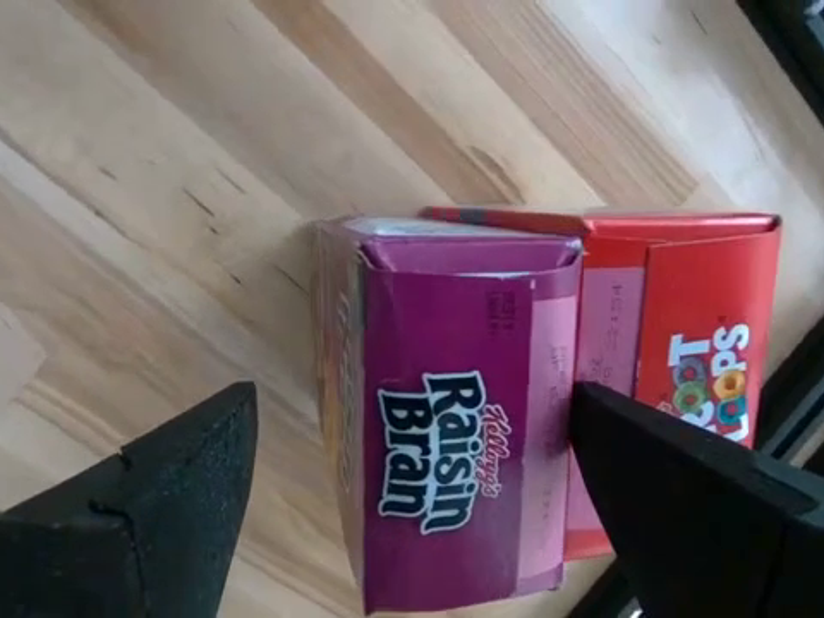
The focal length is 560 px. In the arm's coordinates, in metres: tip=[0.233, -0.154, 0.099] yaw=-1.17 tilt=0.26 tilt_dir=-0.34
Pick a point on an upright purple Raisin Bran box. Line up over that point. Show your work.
Upright purple Raisin Bran box: pixel (459, 428)
Going straight down, the gripper lands at: (429, 403)
Offset right in the picture ≈ 0.002 m
Offset up in the picture ≈ -0.001 m
Picture right, in the arm's axes = (cos(yaw), sin(yaw)) = (cos(-1.17), sin(-1.17)) = (0.390, -0.921)
Picture up, in the arm's axes = (-sin(yaw), cos(yaw)) = (0.921, 0.390)
Move = offset right * picture right + offset up * picture up = 0.002 * (0.390, -0.921) + (-0.001) * (0.921, 0.390) = (0.000, -0.002) m
Goal = tip + move = (0.233, -0.154) + (0.000, -0.002) = (0.233, -0.156) m
Distance to move = sqrt(0.000^2 + (-0.002)^2) = 0.002 m
Already lined up (within 0.02 m)? 0.002 < 0.02, so yes
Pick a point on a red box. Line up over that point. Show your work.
Red box: pixel (682, 371)
Going straight down, the gripper lands at: (429, 403)
Offset right in the picture ≈ 0.054 m
Offset up in the picture ≈ 0.004 m
Picture right, in the arm's axes = (cos(yaw), sin(yaw)) = (cos(-1.17), sin(-1.17)) = (0.390, -0.921)
Picture up, in the arm's axes = (-sin(yaw), cos(yaw)) = (0.921, 0.390)
Move = offset right * picture right + offset up * picture up = 0.054 * (0.390, -0.921) + 0.004 * (0.921, 0.390) = (0.025, -0.048) m
Goal = tip + move = (0.233, -0.154) + (0.025, -0.048) = (0.258, -0.202) m
Distance to move = sqrt(0.025^2 + (-0.048)^2) = 0.054 m
Already lined up (within 0.02 m)? 0.054 >= 0.02, so no
